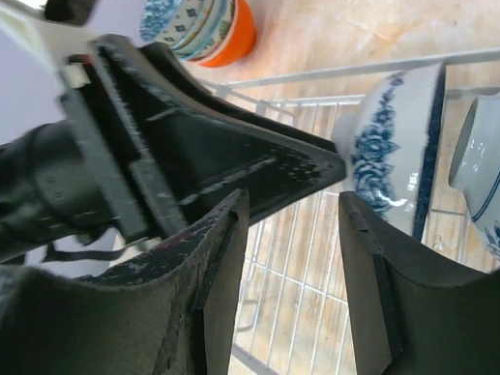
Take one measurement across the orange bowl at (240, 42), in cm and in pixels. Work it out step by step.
Real size ≈ 8.9 cm
Opposite edges: (218, 67), (248, 6)
Apparent size = √((248 − 218)² + (67 − 6)²) = 68 px
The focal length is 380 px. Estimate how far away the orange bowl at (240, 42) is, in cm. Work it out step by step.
Distance = focal length × real size / apparent size = 380 × 8.9 / 68 = 49.7 cm
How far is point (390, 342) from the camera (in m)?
0.070
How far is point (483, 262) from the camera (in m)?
0.279
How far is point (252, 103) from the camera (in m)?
0.516
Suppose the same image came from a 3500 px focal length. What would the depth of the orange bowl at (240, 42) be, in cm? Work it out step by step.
Distance = focal length × real size / apparent size = 3500 × 8.9 / 68 = 458.1 cm
